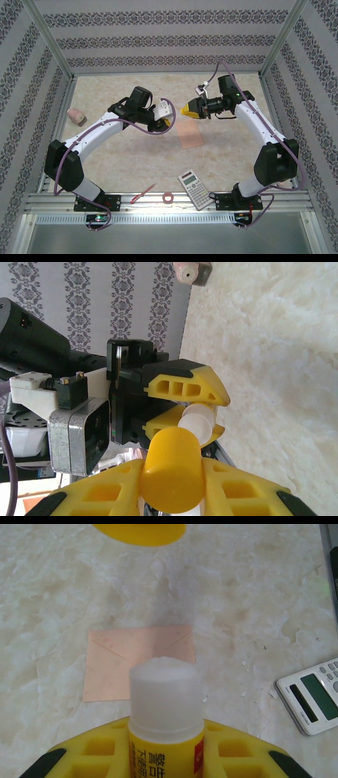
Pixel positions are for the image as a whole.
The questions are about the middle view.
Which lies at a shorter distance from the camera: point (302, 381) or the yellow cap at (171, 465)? the yellow cap at (171, 465)
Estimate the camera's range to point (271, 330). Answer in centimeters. 36 cm
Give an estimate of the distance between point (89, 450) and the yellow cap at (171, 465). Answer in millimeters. 74 mm
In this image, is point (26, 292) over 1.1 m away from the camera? no
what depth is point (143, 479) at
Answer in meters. 0.08 m
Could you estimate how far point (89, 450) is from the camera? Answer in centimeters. 13 cm
